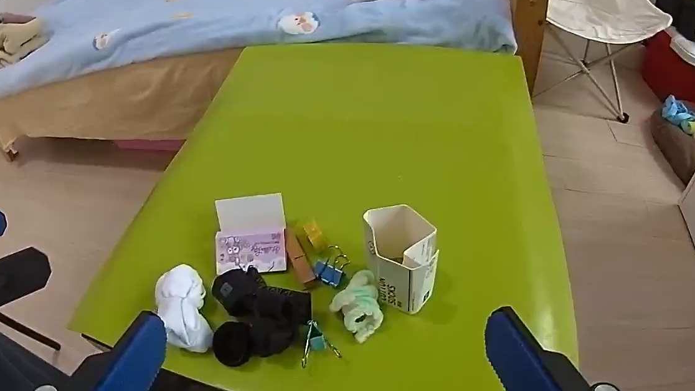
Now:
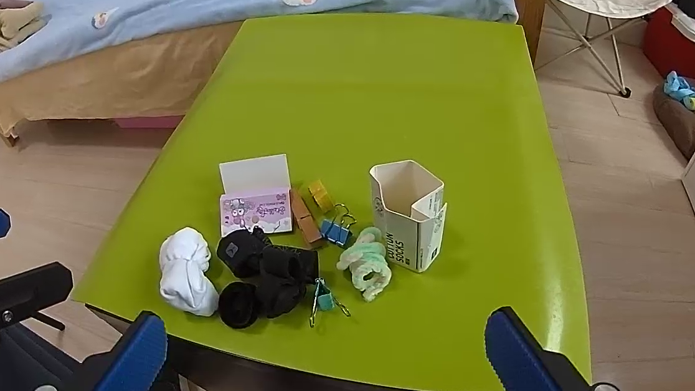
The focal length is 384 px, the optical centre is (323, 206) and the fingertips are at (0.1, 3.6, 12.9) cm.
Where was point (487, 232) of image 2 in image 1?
[479, 273]
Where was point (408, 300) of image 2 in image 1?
[399, 342]
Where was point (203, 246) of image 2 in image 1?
[199, 283]
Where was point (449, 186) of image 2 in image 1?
[441, 230]
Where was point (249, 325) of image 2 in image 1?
[242, 364]
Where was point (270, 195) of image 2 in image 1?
[265, 234]
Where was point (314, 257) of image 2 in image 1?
[307, 299]
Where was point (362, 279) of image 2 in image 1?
[354, 321]
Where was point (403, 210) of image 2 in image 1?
[395, 257]
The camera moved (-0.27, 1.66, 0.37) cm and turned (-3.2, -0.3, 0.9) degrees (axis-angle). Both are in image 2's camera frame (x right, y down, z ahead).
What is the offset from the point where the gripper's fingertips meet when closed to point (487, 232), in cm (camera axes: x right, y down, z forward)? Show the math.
Match in image 1: (479, 273)
Lens distortion: too large to triangulate
Estimated depth ≈ 30.8 cm
Right of the camera ≈ 14.1 cm
Down from the camera ≈ 2.2 cm
Offset = (right, down, depth) - fingertips = (14.1, 2.2, 30.8) - (0.1, 3.6, 12.9) = (14.0, -1.4, 17.9) cm
Between the fingers? no
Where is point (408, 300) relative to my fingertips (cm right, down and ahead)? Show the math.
Match in image 1: (399, 342)
Lens distortion: too large to triangulate
Estimated depth ≈ 27.8 cm
Right of the camera ≈ 6.4 cm
Down from the camera ≈ 7.0 cm
Offset = (right, down, depth) - fingertips = (6.4, 7.0, 27.8) - (0.1, 3.6, 12.9) = (6.3, 3.4, 14.9) cm
Between the fingers? no
